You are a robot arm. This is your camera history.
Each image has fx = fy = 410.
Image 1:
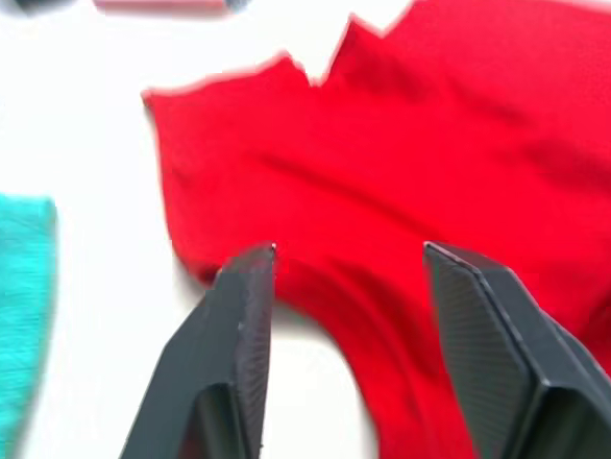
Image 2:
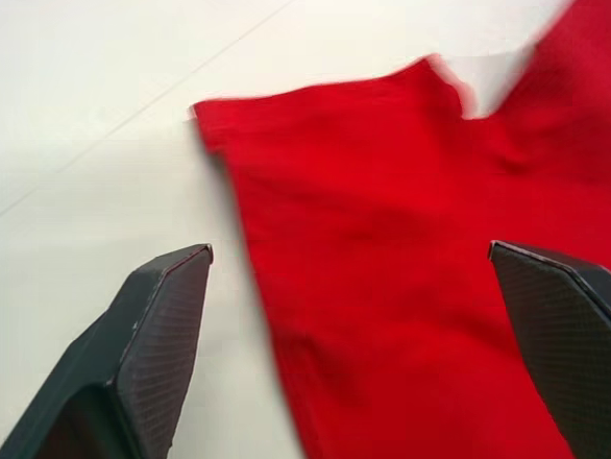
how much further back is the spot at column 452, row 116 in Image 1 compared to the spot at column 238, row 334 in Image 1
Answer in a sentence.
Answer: The spot at column 452, row 116 in Image 1 is more remote from the camera than the spot at column 238, row 334 in Image 1 by 17.2 centimeters.
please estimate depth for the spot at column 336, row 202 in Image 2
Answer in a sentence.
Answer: Relative to the camera, the spot at column 336, row 202 in Image 2 sits at a depth of 14.9 centimeters.
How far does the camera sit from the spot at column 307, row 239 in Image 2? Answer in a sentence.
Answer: From the lens, the spot at column 307, row 239 in Image 2 is about 14.3 centimeters away.
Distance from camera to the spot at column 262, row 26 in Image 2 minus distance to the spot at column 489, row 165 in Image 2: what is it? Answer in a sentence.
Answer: With the spot at column 489, row 165 in Image 2 set to zero depth, the spot at column 262, row 26 in Image 2 sits at 4.3 centimeters.
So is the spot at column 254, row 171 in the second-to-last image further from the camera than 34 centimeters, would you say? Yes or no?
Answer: No
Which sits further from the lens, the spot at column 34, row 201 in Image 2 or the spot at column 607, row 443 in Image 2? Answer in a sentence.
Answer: Between the spot at column 34, row 201 in Image 2 and the spot at column 607, row 443 in Image 2, the one that lies farther from the camera is the spot at column 34, row 201 in Image 2.
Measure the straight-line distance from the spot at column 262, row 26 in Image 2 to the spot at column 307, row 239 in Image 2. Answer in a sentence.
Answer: The straight-line distance between the spot at column 262, row 26 in Image 2 and the spot at column 307, row 239 in Image 2 is 13.2 centimeters.
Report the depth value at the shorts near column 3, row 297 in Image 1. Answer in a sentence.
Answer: The distance between the camera and the shorts near column 3, row 297 in Image 1 comes out to 18.4 centimeters.
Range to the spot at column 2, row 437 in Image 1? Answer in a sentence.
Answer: Looking through the camera, the spot at column 2, row 437 in Image 1 is about 14.8 centimeters away.
